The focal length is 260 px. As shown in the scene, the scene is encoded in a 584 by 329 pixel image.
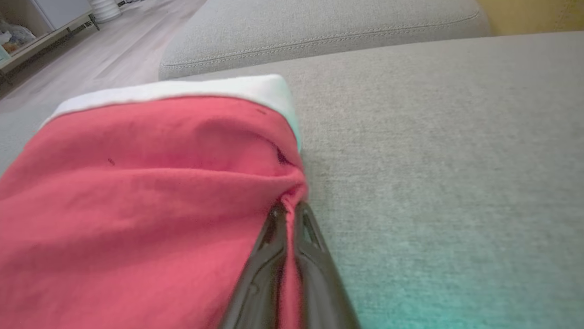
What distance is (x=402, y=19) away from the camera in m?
0.390

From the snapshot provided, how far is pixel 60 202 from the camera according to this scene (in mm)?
90

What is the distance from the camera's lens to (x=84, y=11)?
2.296m

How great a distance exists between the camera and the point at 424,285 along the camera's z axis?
0.085 m

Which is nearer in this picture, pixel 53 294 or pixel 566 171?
pixel 53 294

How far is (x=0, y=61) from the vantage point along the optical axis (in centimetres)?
162.2

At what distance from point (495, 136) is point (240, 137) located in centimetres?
12.4

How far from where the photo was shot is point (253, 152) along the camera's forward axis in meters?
0.104

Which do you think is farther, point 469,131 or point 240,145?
point 469,131

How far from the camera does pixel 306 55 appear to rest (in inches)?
16.05

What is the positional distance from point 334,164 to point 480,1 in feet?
1.663

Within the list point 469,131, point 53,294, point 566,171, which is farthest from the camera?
point 469,131

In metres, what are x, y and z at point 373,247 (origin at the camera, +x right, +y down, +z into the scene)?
(0.031, 0.032, 0.097)

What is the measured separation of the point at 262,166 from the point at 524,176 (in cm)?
11.2

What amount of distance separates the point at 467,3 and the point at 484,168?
0.415 m

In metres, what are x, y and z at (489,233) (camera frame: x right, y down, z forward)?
(0.074, 0.026, 0.095)

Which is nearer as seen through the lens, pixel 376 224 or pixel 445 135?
pixel 376 224

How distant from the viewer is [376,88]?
18.2cm

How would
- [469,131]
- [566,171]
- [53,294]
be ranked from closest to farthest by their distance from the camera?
[53,294] → [566,171] → [469,131]

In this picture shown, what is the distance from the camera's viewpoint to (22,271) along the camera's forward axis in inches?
2.97

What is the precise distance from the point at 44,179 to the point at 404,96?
0.189 meters

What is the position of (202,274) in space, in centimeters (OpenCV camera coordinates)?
(-2.9, 3.5, 8.0)

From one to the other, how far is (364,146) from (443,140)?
0.126 feet
